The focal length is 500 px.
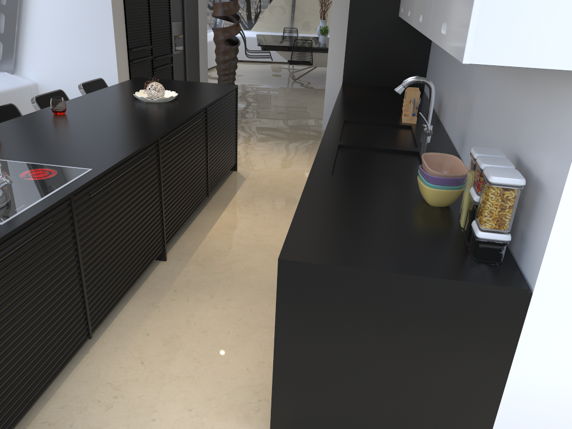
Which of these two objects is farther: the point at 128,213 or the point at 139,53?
the point at 139,53

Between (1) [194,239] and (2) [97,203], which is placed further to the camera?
(1) [194,239]

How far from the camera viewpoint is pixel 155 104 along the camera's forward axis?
3.75 m

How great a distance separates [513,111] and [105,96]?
3.08 m

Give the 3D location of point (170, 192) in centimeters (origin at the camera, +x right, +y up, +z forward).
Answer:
(-76, 14, 327)

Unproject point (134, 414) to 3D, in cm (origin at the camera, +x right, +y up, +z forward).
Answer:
(-65, -85, 211)

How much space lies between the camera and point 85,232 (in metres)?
2.25

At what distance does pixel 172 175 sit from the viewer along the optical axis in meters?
3.26

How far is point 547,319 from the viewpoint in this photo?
1609mm

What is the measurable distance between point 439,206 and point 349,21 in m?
3.23

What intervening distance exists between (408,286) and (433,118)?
2.46 metres

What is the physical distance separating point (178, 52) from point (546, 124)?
593 cm

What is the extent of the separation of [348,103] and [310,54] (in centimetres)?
604

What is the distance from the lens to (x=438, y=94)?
398 centimetres

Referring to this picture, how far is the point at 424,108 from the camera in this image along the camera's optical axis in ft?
13.4

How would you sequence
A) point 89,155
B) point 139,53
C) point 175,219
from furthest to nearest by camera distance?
point 139,53
point 175,219
point 89,155

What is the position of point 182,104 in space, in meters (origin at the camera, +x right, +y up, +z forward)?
(-0.79, 0.84, 3.79)

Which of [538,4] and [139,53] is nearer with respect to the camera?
[538,4]

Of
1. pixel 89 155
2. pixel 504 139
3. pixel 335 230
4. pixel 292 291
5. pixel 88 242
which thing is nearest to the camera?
pixel 292 291

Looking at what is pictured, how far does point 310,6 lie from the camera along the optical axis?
40.9 ft

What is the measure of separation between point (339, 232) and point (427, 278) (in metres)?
0.39

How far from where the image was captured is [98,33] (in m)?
5.16

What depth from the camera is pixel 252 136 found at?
20.5ft
